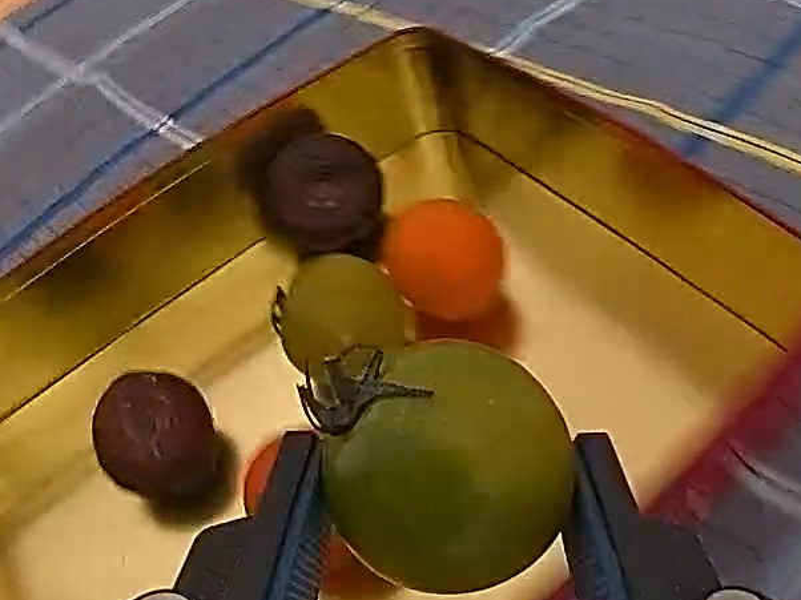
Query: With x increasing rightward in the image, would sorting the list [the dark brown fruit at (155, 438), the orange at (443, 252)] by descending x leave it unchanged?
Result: no
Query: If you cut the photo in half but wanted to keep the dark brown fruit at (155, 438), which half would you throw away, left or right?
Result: right
